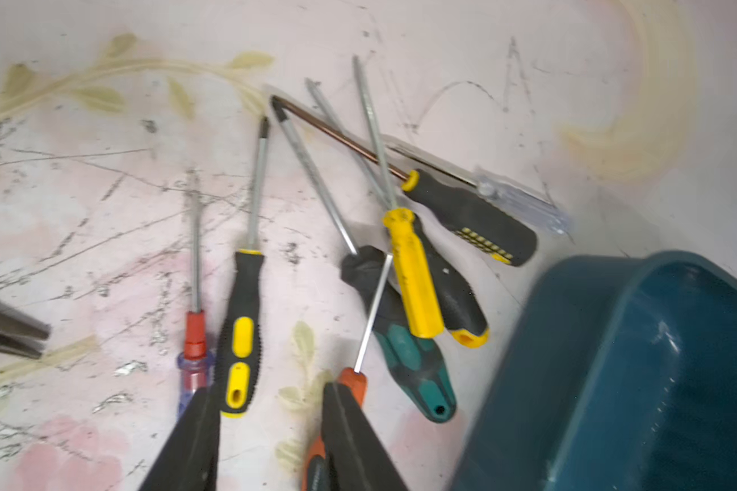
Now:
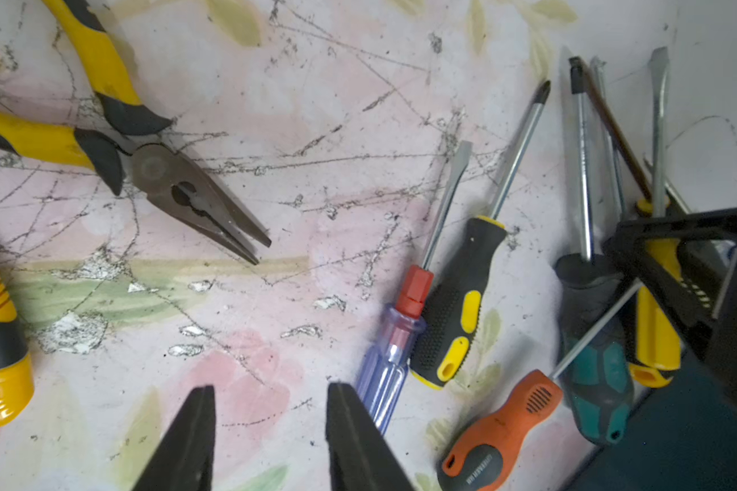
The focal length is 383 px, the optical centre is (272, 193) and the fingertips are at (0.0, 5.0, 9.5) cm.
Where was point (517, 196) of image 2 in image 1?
[280, 217]
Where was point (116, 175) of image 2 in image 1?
out of view
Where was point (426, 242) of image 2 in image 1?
[203, 286]
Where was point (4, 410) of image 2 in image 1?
out of view
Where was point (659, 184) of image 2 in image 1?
[384, 169]
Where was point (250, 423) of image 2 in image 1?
out of view
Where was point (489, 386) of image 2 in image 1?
[322, 395]
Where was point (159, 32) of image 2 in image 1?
out of view
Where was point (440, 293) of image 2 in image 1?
[223, 327]
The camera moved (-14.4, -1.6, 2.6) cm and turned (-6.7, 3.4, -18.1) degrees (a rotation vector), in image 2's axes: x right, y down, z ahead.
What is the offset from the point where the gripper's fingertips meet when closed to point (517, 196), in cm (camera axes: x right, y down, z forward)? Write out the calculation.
Match in image 1: (280, 217)
Lens distortion: small
Without the rotation = (280, 217) rotated by (6.7, -3.4, 18.1) degrees = (257, 171)
Shift in x = 257 - 517 = -260 px
Pixels from centre = 257 - 272 = -15 px
Depth = (focal length * move right - pixels from centre * move ahead) / shift = (383 * (-14.4) - (-15) * 2.6) / (-260) = (-5515.2 - (-39)) / (-260) = -5476.2 / (-260) = 21.1 cm
Right of the camera = (x - centre x) * depth / focal length = (517 - 272) * 21.1 / 383 = 13.5 cm
Down from the camera = (y - centre y) * depth / focal length = (196 - 193) * 21.1 / 383 = 0.2 cm
From the fingertips = (right, down, depth) - fingertips = (13.5, 0.2, 21.1) - (0.0, 5.0, 9.5) = (13.5, -4.8, 11.6) cm
Between the fingers? no
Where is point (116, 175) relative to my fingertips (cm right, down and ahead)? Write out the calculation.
Match in image 1: out of view, so can't triangulate
Depth: about 14.8 cm
Right of the camera = (x - centre x) * depth / focal length = (116 - 272) * 14.8 / 383 = -6.0 cm
Down from the camera = (y - centre y) * depth / focal length = (175 - 193) * 14.8 / 383 = -0.7 cm
From the fingertips = (right, down, depth) - fingertips = (-6.0, -0.7, 14.8) - (0.0, 5.0, 9.5) = (-6.0, -5.7, 5.3) cm
Between the fingers? no
